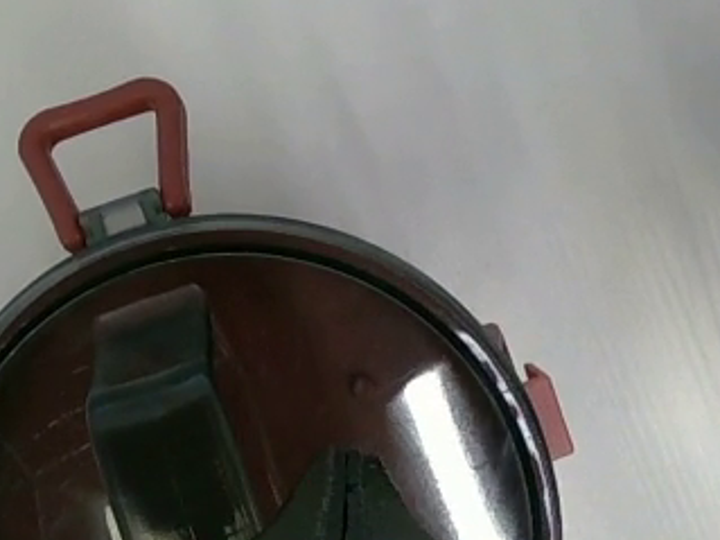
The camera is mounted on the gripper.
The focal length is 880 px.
### How far does the spot at (700, 511) lie from the point of view of this shot in cm? Use a full sentence.
From the lens, the spot at (700, 511) is about 37.5 cm away.

### How far does the spot at (274, 21) lie from the point of view of this shot in cm? Use a full sentence.
From the lens, the spot at (274, 21) is about 37.2 cm away.

### How far does the spot at (346, 247) lie from the point of view of this shot in cm? Use a full sentence.
From the lens, the spot at (346, 247) is about 20.0 cm away.

### How far does the spot at (400, 41) lie from the point of view of this shot in cm? Use a full sentence.
From the lens, the spot at (400, 41) is about 37.5 cm away.

### How far does the spot at (55, 516) lie from the point of view of this shot in cm? Use a full sentence.
From the lens, the spot at (55, 516) is about 19.1 cm away.

### How far does the spot at (375, 231) lie from the point of view of this shot in cm? Use a full sentence.
From the lens, the spot at (375, 231) is about 37.1 cm away.

### Tell me the distance from the viewpoint to the spot at (346, 416). Use cm. Use a full sentence.
Measured from the camera, the spot at (346, 416) is 20.1 cm away.

